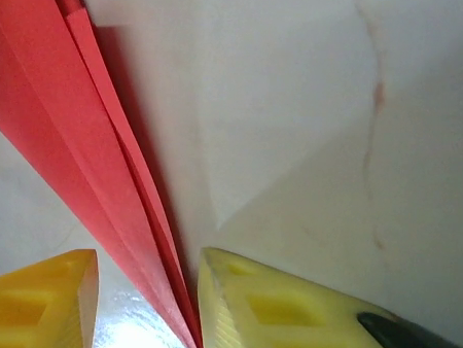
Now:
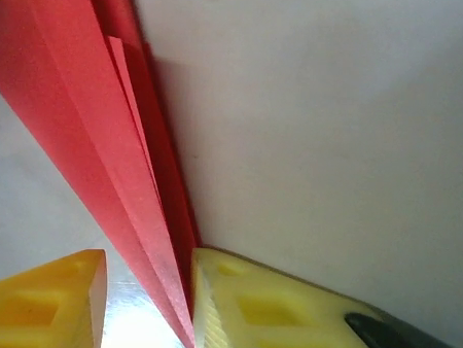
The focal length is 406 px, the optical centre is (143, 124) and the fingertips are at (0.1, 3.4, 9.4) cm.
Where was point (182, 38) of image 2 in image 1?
[122, 21]
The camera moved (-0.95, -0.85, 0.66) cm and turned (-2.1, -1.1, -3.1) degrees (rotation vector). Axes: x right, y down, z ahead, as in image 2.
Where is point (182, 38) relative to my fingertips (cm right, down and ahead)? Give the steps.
In image 1: (122, 21)
Lens distortion: small
Corrected for the turn = (122, 21) rotated by (2.1, 1.1, 3.1) degrees = (136, 4)
Parallax in x = 136 − 182 = -46 px
Pixels from centre = 136 − 143 = -7 px
Depth = (focal length × move right − pixels from centre × move ahead) ÷ parallax = (406 × (-0.95) − (-7) × 0.66) ÷ (-46) = (-385.7 − (-4.62)) ÷ (-46) = -381.08 ÷ (-46) = 8.3 cm
Right of the camera = (x − centre x) × depth ÷ focal length = (182 − 143) × 8.3 ÷ 406 = 0.8 cm
Down from the camera = (y − centre y) × depth ÷ focal length = (38 − 124) × 8.3 ÷ 406 = -1.8 cm
Offset = (right, down, depth) − fingertips = (0.8, -1.8, 8.3) − (0.1, 3.4, 9.4) = (0.7, -5.2, -1.1) cm
Between the fingers? no
